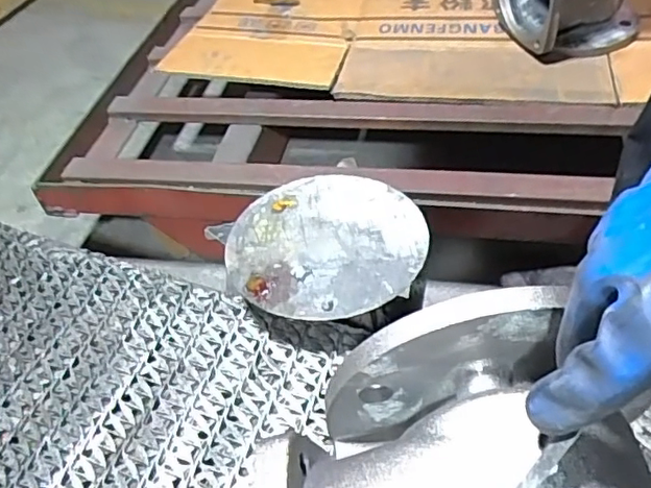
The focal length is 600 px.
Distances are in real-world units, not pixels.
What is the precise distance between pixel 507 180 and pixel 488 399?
1.575 feet

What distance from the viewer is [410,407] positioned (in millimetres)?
312

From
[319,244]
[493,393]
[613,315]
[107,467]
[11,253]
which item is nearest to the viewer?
[613,315]

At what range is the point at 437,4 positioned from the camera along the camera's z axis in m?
1.011

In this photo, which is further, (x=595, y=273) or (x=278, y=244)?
(x=278, y=244)

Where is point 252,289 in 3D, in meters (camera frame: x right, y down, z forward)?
(-0.057, 0.035, 0.469)

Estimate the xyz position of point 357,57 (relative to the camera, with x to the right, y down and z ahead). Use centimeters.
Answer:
(4.8, -28.0, 90.2)

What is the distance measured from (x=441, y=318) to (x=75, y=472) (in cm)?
31.2

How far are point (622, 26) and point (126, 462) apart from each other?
86.7 cm

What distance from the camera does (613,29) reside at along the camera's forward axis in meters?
0.871

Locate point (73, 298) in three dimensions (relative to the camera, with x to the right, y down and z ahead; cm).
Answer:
(-22.7, 4.9, 54.1)

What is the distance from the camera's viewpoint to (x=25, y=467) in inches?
17.16

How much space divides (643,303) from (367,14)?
92.3cm

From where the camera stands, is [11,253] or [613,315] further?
[11,253]

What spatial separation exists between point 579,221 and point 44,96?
0.999 meters

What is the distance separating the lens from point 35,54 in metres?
1.226

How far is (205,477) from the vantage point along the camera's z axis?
0.419 m

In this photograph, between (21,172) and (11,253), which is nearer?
(11,253)

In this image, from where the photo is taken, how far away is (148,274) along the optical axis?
54.8 cm

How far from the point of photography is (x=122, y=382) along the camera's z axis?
481 millimetres

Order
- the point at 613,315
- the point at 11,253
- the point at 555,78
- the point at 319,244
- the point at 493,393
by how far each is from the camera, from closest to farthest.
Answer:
1. the point at 613,315
2. the point at 493,393
3. the point at 319,244
4. the point at 11,253
5. the point at 555,78

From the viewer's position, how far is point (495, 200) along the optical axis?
2.294ft

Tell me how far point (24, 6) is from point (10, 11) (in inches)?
1.40
